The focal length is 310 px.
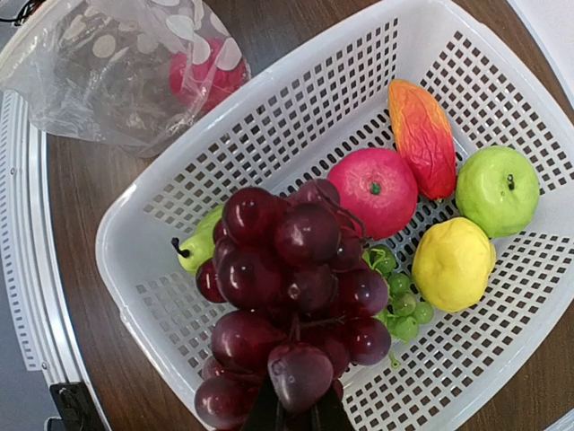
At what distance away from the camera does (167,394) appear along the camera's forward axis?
0.870 feet

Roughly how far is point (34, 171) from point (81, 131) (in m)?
0.230

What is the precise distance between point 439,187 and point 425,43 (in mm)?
133

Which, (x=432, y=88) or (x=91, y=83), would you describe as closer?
(x=91, y=83)

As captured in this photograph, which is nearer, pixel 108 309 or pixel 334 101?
pixel 334 101

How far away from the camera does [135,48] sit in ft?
0.517

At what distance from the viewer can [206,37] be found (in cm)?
19.9

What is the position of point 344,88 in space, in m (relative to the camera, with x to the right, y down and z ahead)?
(0.045, -0.104, 0.237)

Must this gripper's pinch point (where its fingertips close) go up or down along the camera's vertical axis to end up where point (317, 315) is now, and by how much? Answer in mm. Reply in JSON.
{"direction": "up", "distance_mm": 19}

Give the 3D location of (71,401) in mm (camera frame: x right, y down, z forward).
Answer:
(-279, 238, 263)

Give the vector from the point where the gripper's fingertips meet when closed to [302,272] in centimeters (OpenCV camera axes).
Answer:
(0.2, -3.6, 0.4)

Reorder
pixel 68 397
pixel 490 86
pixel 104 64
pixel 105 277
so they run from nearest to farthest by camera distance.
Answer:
1. pixel 104 64
2. pixel 105 277
3. pixel 490 86
4. pixel 68 397

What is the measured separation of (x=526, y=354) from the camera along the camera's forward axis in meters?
0.150

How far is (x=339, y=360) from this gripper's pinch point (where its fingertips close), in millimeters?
15

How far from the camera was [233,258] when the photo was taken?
0.317 ft

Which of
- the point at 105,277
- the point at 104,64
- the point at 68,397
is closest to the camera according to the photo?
the point at 104,64

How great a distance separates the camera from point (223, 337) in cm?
8.8

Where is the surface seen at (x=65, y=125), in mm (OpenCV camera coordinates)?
(-163, -64, 171)

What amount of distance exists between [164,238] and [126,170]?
127mm

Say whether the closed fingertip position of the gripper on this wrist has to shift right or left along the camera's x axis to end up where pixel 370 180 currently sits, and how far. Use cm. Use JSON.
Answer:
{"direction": "right", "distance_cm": 5.3}

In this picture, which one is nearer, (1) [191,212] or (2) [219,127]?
(2) [219,127]

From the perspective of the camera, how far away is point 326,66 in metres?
0.203

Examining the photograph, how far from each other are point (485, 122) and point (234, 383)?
28.2 cm

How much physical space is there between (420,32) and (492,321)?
0.249m

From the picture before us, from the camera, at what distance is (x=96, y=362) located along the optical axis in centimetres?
27.3

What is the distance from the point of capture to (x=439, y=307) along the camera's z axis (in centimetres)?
21.0

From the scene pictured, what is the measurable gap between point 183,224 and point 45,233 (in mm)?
231
